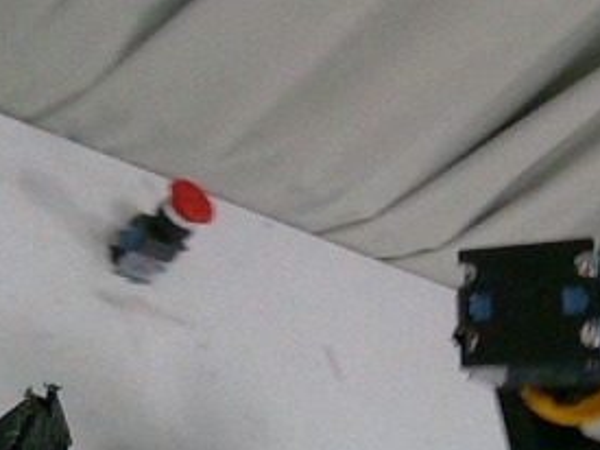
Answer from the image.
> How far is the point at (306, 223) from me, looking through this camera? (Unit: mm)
848 millimeters
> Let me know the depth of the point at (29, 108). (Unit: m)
0.631 meters
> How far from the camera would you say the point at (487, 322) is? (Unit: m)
0.236 meters
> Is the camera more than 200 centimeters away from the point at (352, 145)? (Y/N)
N
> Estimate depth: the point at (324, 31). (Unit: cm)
63.2 centimeters
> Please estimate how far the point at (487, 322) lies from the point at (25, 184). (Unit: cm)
44.3 centimeters
